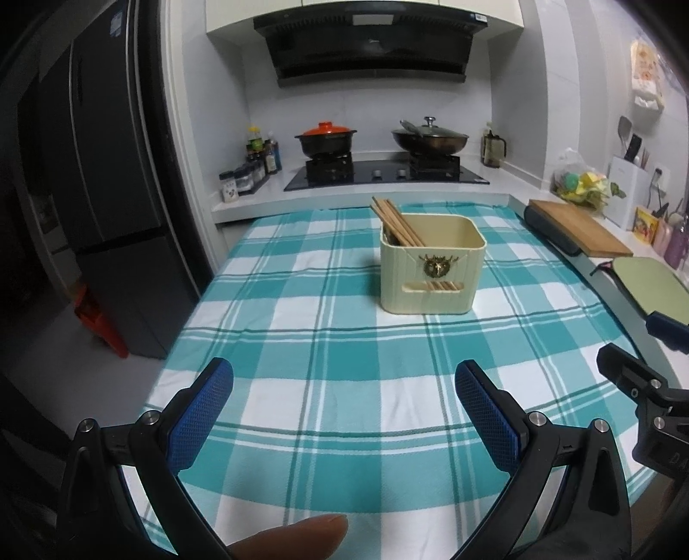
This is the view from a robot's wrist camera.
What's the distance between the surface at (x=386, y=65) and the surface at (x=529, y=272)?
103.5 centimetres

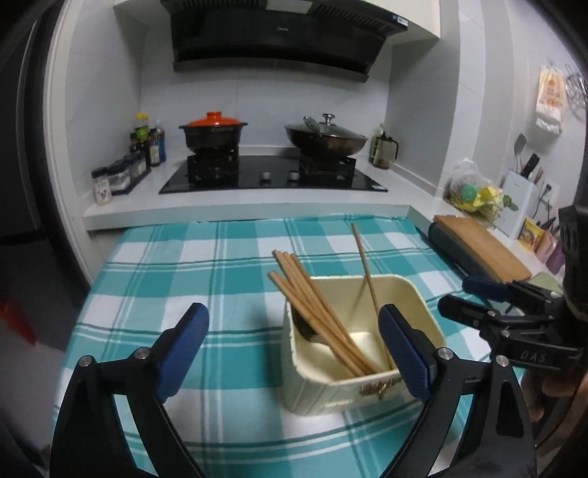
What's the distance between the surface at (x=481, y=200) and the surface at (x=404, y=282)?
66.3 centimetres

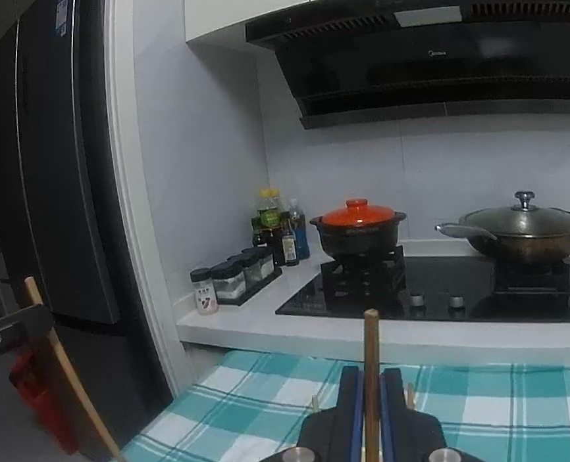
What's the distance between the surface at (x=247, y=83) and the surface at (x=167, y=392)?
98.0 centimetres

